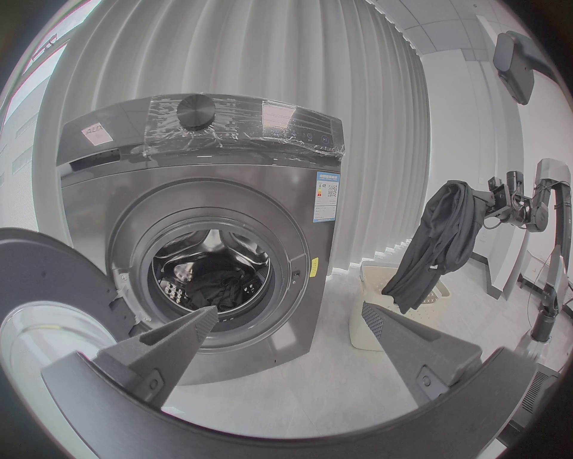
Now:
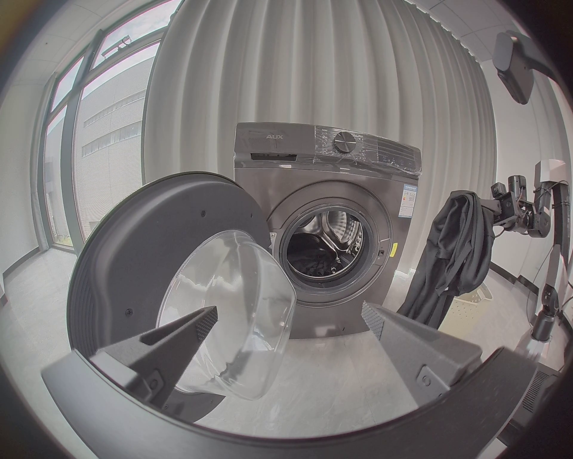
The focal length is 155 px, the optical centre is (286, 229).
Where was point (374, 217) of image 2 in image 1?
[274, 228]
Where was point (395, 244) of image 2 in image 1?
[314, 260]
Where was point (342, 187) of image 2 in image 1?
[209, 189]
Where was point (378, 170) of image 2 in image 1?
[267, 153]
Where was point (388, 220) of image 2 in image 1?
[298, 230]
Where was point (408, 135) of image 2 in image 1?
hidden
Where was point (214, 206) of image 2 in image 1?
out of view
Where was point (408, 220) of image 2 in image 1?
[330, 224]
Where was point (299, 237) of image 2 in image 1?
[200, 256]
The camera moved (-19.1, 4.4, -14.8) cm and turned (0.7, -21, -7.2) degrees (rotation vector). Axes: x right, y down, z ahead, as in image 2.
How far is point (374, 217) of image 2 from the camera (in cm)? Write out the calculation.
In image 1: (274, 228)
Lens distortion: too large to triangulate
Depth by eye ≈ 44.9 cm
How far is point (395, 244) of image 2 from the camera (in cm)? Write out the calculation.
In image 1: (314, 260)
Lens distortion: too large to triangulate
Depth by eye ≈ 47.5 cm
